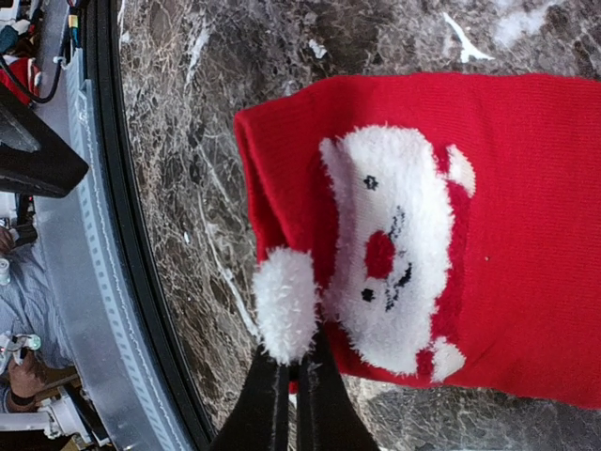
the sock @ (424, 206) ahead of fingertips along the gripper's pointing direction (cm) ... 1.4
the sock @ (424, 206) lateral side vs the fingertips ... right
